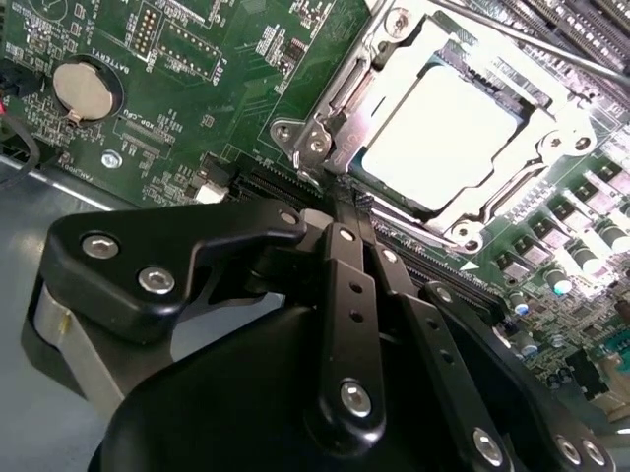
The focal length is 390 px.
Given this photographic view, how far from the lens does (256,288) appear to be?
0.11 meters

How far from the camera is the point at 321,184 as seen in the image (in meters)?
0.15

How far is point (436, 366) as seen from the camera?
0.08 metres

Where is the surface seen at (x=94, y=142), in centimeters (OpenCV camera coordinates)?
(-8.5, -3.6, 15.0)

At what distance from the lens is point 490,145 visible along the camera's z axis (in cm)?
13.6

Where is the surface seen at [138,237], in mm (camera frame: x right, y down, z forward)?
(-35, 1, 79)

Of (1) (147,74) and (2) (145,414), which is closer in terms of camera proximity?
(2) (145,414)

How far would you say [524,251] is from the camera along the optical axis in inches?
6.42

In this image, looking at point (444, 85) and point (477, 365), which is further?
point (444, 85)

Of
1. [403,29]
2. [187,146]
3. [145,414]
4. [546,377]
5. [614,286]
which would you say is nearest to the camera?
[145,414]

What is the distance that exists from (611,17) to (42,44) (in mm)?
182

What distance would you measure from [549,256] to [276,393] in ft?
0.50

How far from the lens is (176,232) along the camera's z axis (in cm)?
8.5

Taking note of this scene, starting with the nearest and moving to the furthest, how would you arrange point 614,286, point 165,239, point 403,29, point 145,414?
point 145,414 < point 165,239 < point 403,29 < point 614,286

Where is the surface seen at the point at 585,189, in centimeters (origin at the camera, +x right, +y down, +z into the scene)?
(10.5, -1.7, 15.0)

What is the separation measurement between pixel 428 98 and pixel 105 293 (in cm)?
10.9

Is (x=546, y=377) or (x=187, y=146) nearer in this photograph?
(x=187, y=146)

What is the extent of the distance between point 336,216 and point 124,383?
83mm

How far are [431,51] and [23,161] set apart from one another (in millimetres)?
152

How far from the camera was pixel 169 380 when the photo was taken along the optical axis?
2.40 inches

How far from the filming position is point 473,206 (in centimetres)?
15.2

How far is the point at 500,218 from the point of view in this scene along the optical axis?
16.2cm

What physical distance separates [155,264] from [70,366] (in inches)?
0.97
